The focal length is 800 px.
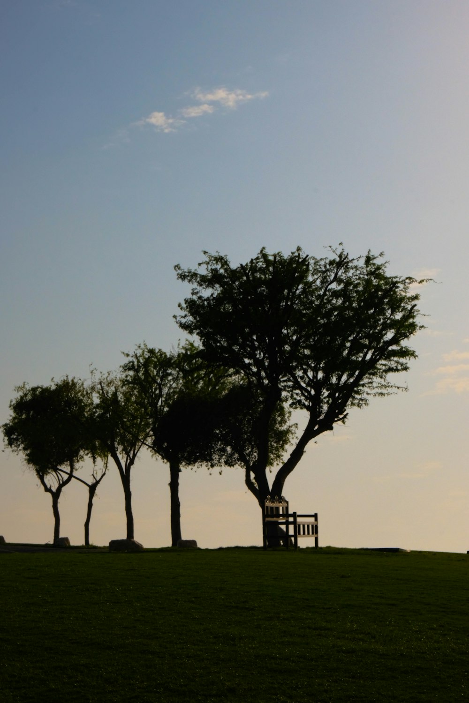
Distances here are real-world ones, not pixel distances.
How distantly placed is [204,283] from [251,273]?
363 centimetres

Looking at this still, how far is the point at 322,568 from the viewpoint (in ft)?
86.9

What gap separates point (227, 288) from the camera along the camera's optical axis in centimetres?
5147

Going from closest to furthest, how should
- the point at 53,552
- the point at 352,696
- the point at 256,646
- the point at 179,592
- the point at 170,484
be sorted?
the point at 352,696 → the point at 256,646 → the point at 179,592 → the point at 53,552 → the point at 170,484

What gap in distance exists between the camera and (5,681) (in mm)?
13148

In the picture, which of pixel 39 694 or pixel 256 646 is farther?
pixel 256 646

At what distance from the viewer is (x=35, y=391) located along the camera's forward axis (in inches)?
2844

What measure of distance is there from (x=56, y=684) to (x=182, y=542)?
111 feet

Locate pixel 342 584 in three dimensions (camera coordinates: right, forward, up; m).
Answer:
(2.99, 22.16, -6.45)

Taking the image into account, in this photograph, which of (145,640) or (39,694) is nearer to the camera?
(39,694)

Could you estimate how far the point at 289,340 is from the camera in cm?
5059

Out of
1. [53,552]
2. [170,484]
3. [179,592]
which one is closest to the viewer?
[179,592]

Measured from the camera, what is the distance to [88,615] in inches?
675

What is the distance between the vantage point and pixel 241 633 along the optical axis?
15750 millimetres

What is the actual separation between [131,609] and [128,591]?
2310 millimetres

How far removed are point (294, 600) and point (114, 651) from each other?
6029 millimetres

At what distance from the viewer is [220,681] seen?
1305 cm

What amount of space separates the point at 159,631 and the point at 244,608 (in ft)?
9.32

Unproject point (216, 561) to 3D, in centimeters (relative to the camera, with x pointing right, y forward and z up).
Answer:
(-63, 2798, -733)

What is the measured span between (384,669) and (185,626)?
168 inches

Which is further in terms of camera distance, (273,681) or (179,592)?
(179,592)

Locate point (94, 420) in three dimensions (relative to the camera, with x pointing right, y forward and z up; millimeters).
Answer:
(-11854, 68062, -5877)

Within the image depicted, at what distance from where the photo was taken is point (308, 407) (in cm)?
5112
